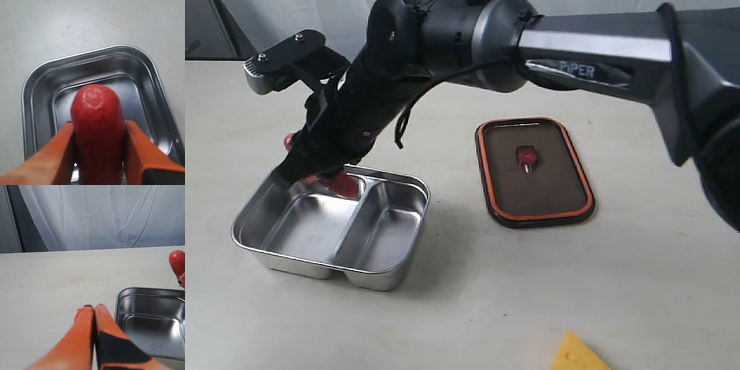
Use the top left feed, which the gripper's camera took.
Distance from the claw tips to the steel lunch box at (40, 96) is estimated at 13.3 centimeters.
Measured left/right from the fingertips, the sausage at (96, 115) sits 0.2 centimeters to the left.
